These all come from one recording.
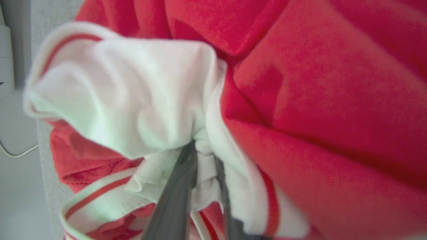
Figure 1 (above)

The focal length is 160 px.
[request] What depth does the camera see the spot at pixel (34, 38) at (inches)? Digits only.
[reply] 4.7
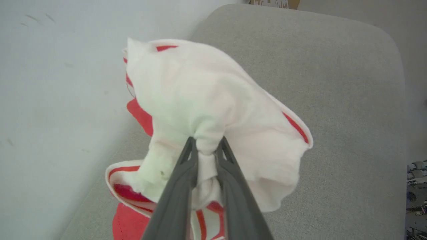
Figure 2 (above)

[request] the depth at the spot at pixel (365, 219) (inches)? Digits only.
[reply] 8.8
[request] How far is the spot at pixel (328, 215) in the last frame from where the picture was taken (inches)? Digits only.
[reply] 8.9
